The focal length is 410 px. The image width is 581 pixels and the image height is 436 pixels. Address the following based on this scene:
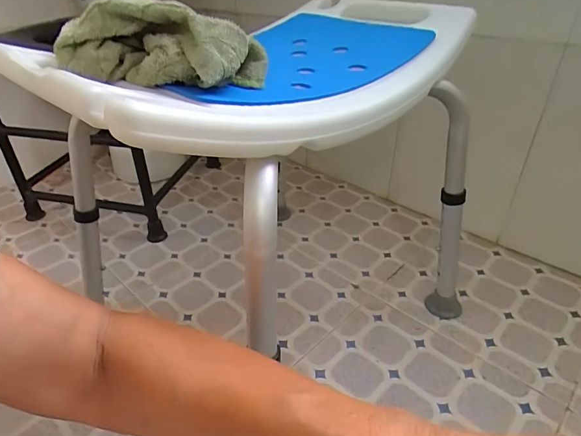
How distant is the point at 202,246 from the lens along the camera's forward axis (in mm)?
841

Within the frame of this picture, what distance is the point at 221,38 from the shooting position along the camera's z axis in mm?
311

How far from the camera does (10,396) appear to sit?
22.3 centimetres

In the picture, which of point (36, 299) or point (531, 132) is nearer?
point (36, 299)

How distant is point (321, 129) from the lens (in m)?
0.325

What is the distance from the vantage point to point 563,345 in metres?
0.658

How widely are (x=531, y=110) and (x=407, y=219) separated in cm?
31.9

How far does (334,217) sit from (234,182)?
299 mm

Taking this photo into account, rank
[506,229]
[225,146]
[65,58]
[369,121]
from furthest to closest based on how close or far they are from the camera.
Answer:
[506,229], [369,121], [65,58], [225,146]

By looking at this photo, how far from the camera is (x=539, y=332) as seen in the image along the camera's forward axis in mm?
677

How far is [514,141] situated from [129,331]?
0.776m

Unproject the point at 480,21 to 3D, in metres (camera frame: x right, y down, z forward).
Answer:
(0.278, -0.291, 0.619)

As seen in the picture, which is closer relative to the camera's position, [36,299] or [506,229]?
[36,299]

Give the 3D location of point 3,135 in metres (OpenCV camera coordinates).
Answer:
(-0.614, -0.176, 0.821)

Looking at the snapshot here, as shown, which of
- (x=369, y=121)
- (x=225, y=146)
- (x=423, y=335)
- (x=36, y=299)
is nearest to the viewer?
(x=36, y=299)

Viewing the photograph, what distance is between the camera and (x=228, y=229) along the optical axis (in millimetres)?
888

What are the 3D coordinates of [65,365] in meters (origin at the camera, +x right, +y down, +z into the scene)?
(-0.132, 0.087, 0.230)

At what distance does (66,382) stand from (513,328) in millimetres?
668

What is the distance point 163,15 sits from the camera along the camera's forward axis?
0.982 ft

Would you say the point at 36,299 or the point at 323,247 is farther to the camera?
the point at 323,247

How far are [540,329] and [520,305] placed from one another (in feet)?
0.157

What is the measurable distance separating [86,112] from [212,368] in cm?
18.4

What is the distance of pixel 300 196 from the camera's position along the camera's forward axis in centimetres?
101.0
